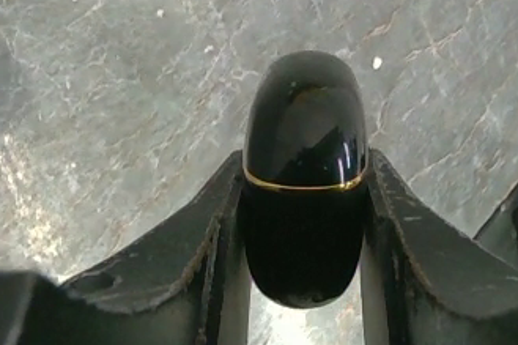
Give your best guess for how wide the glossy black bud @ (303, 205) is. Use cm. Roughly is fine. Number only. Answer: 2
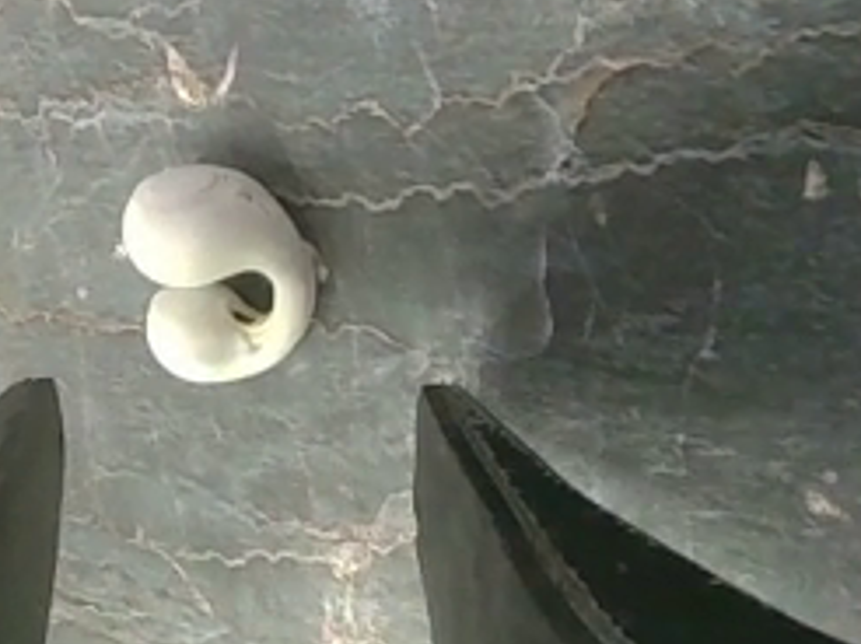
Give your best guess for how wide the white earbud @ (204, 225) is. Use cm. Roughly is fine. Number only. Answer: 2
